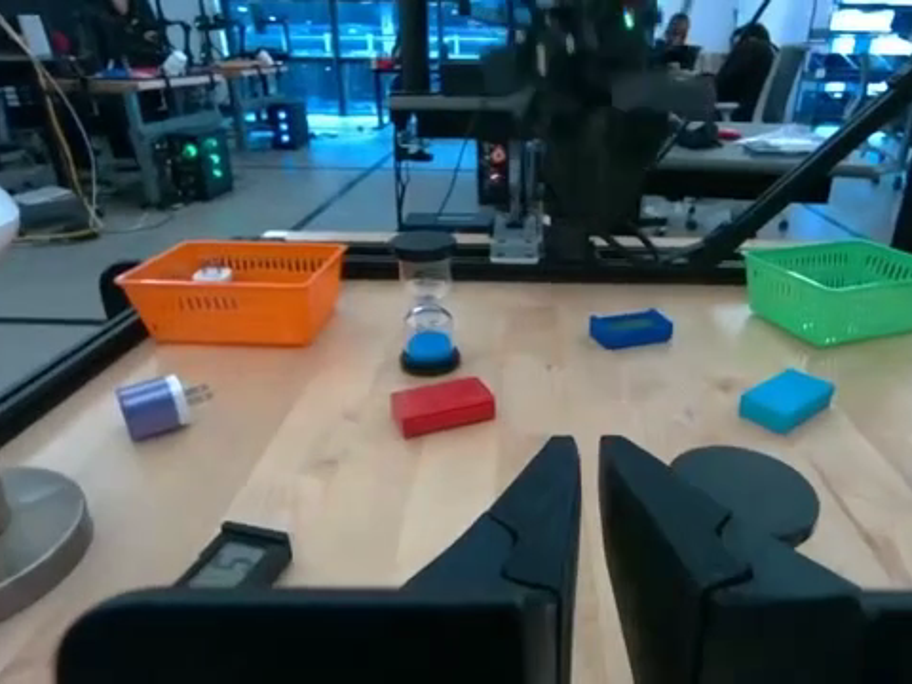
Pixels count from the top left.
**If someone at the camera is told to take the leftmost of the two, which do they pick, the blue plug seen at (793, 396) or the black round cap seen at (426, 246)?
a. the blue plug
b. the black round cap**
b. the black round cap

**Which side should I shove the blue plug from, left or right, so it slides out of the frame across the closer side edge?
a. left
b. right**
a. left

